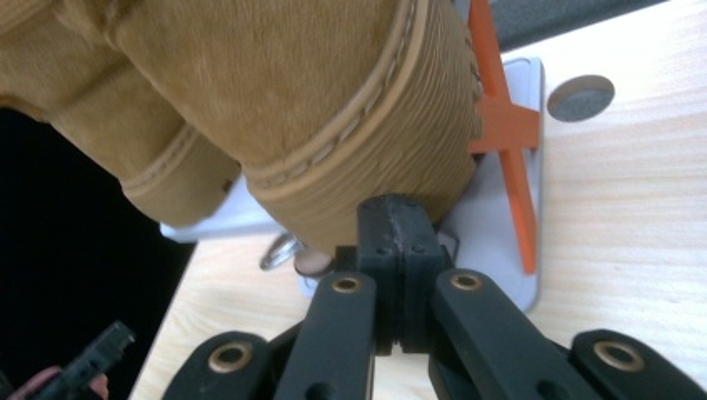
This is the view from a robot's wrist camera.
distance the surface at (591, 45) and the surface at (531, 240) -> Roughly 204 mm.
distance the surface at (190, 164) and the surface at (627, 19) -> Roughly 374 mm.
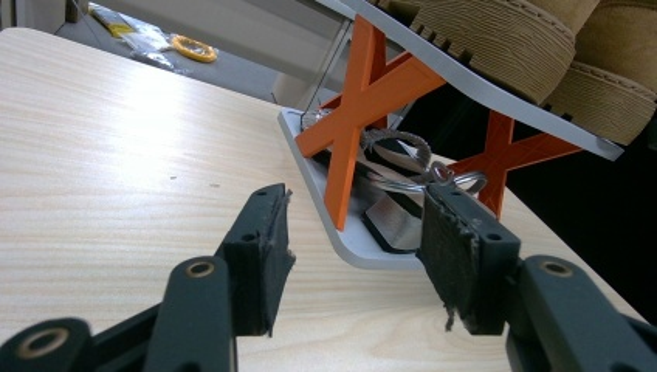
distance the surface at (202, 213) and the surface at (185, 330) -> Roughly 212 mm.
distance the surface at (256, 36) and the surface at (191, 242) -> Roughly 1439 mm.
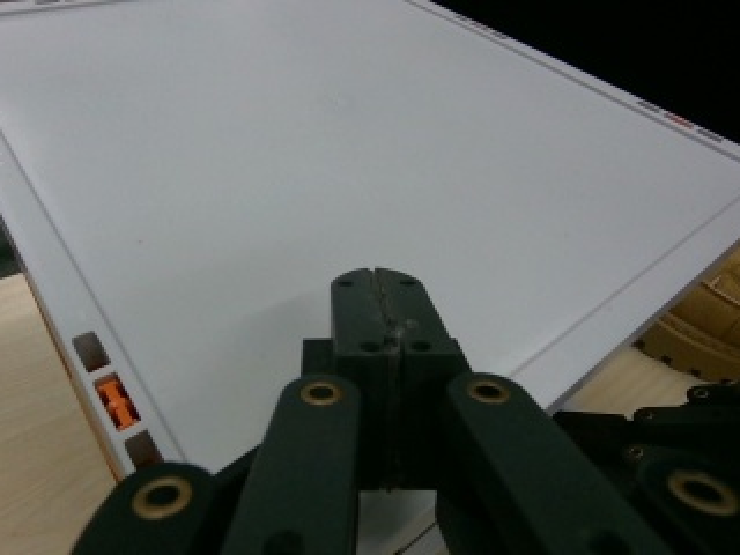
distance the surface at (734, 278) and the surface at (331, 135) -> Roughly 285 mm.
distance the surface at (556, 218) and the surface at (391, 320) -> Roughly 97 mm.
